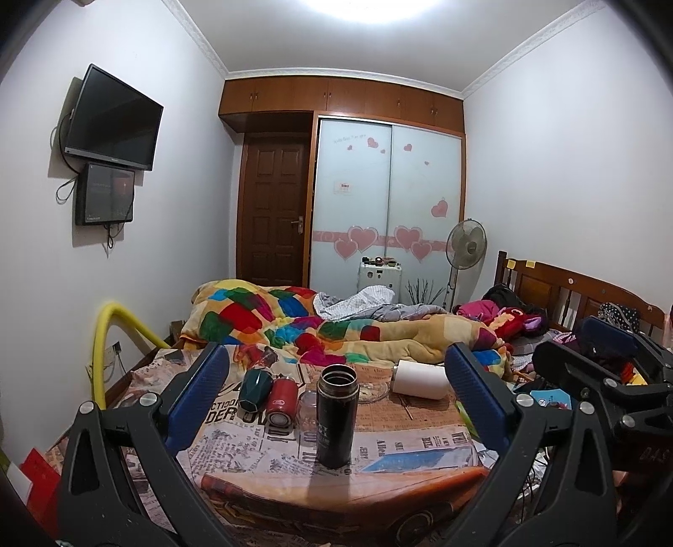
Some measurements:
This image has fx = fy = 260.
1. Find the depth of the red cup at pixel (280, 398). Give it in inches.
approximately 19 in
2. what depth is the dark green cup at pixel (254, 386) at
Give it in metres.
approximately 0.50 m
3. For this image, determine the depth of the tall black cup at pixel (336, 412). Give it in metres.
approximately 0.33 m
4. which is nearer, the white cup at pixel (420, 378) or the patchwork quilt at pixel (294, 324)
the white cup
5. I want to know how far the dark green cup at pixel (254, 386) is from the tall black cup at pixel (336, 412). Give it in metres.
approximately 0.25 m
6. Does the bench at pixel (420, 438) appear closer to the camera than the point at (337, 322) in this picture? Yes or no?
yes
